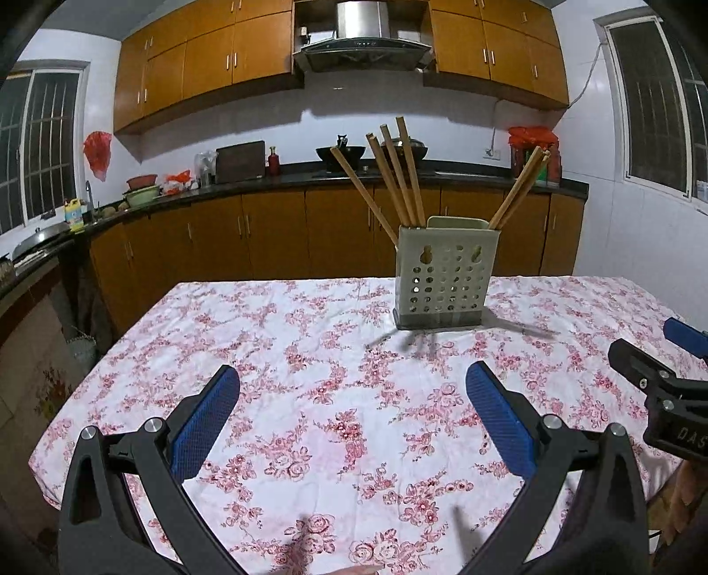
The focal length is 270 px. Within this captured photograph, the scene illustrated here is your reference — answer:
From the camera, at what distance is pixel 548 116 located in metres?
1.517

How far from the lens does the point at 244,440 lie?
0.207 meters

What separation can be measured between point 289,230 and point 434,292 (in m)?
1.294

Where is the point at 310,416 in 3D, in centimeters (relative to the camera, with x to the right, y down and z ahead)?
(-4.1, 12.4, 23.9)

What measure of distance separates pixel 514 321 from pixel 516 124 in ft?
7.113

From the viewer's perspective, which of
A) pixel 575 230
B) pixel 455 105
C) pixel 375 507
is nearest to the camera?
pixel 375 507

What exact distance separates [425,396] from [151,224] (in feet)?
6.463

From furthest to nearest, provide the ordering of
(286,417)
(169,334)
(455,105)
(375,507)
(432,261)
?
(455,105) > (169,334) > (432,261) > (286,417) > (375,507)

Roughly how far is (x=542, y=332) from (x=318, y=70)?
81.90 inches

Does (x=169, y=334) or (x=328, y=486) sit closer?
(x=328, y=486)

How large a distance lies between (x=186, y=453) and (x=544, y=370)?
35.9 cm

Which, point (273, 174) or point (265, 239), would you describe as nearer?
point (265, 239)

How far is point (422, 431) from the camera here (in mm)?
219

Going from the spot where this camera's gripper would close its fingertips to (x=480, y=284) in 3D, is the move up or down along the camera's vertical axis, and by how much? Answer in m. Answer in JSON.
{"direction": "up", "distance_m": 0.039}

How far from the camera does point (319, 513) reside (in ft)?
0.490

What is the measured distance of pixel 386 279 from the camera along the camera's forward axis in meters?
0.512

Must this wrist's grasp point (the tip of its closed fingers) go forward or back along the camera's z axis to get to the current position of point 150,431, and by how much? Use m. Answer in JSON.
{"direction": "back", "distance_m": 0.072}

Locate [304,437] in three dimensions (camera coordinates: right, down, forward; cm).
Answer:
(-4.4, 13.5, 21.7)

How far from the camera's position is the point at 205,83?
124.1 cm

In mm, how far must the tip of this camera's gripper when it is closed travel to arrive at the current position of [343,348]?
209

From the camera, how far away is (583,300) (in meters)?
0.414

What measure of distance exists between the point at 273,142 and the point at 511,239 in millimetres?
1796

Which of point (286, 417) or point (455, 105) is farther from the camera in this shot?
point (455, 105)

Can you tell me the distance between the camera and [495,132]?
169.0cm

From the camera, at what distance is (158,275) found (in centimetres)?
157.3

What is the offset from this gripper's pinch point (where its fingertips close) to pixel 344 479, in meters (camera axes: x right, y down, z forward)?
(-0.006, 0.118, 0.047)

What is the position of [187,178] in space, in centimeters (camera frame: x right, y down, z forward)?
(-134.8, -88.2, 179.7)
